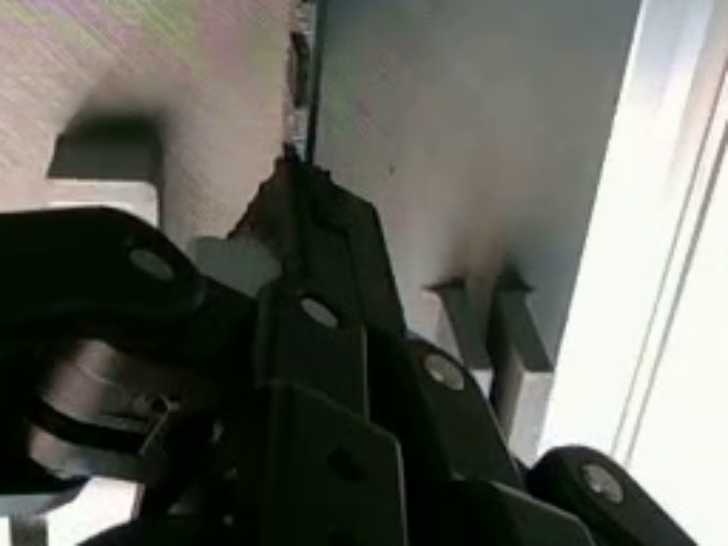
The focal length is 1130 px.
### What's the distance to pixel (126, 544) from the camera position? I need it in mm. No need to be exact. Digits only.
84

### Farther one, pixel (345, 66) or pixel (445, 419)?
pixel (345, 66)

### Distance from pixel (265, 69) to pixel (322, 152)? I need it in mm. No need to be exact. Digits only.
17

